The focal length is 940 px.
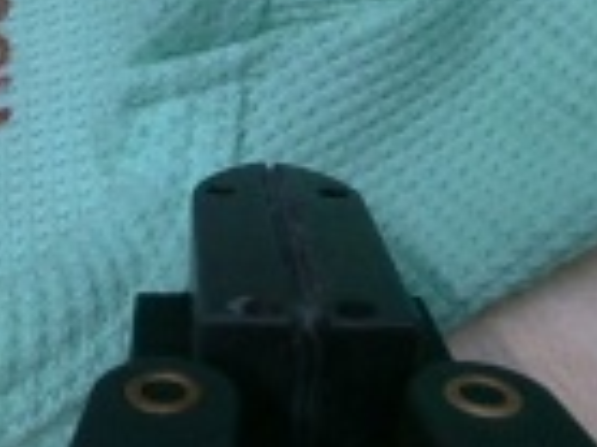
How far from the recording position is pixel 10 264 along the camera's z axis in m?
0.093

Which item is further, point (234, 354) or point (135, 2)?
point (135, 2)

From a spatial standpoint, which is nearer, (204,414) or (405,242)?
(204,414)

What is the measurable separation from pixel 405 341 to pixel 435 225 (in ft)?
0.080

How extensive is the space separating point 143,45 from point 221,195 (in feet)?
0.068

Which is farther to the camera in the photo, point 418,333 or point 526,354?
point 526,354

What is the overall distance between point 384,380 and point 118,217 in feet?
0.112

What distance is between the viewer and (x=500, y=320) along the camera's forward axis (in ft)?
0.313

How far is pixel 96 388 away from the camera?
0.068 metres

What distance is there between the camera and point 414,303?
0.083 m

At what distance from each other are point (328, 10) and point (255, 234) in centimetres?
2.8

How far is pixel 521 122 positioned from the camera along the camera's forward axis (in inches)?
3.86

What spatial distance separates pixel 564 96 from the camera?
0.098 meters

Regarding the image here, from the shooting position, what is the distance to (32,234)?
0.094 metres

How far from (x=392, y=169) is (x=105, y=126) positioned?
0.031 meters

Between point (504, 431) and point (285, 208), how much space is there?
0.102 feet

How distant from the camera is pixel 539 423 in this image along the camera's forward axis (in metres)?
0.068

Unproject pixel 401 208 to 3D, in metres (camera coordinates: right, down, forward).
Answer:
(0.010, -0.002, 0.096)

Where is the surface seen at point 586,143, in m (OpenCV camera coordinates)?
(0.028, -0.008, 0.096)

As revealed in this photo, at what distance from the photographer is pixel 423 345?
3.09 inches

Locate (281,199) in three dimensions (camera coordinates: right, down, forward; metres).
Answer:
(-0.002, -0.002, 0.091)
